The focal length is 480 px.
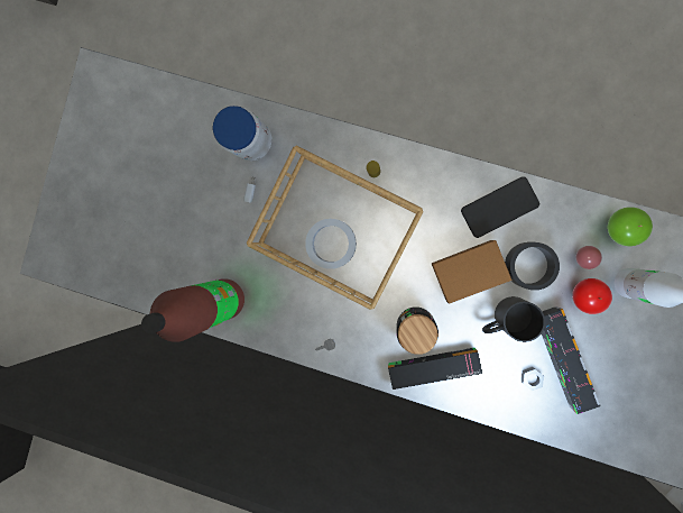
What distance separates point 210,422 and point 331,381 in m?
0.629

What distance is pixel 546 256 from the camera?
95.2cm

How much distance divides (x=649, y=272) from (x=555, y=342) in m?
0.211

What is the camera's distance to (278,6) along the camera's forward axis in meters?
1.898

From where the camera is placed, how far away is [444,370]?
3.129 ft

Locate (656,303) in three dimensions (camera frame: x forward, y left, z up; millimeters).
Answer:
(814, -545, -82)

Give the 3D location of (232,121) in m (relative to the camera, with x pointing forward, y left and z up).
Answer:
(0.908, 0.204, 0.254)

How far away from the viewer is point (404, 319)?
91.6cm

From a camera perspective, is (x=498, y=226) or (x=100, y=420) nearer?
(x=498, y=226)

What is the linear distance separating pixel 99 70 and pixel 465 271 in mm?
898

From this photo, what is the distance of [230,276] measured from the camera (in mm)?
1042

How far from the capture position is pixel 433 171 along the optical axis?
984mm

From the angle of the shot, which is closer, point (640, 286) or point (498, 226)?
point (640, 286)

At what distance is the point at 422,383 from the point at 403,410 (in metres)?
0.748

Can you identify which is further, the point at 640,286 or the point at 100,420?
the point at 100,420

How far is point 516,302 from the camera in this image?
2.939 ft

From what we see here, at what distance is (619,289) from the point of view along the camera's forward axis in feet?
3.049
